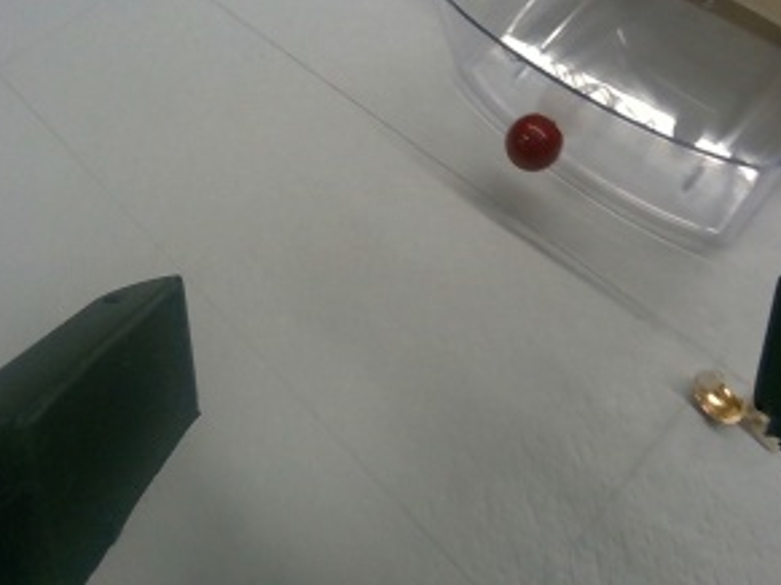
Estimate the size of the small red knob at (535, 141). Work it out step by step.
Actual size: about 1.5 cm
Edges: (514, 163), (552, 125)
Size in pixels = sqrt((552 - 514)^2 + (163 - 125)^2) = 54 px
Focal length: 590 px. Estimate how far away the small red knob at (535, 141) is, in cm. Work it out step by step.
Depth = focal length * actual size / size in pixels = 590 * 1.5 / 54 = 16.4 cm
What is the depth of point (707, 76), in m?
0.22
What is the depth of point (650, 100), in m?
0.21
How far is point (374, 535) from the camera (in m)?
0.16
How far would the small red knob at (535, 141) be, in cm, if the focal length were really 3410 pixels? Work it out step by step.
Depth = focal length * actual size / size in pixels = 3410 * 1.5 / 54 = 94.7 cm
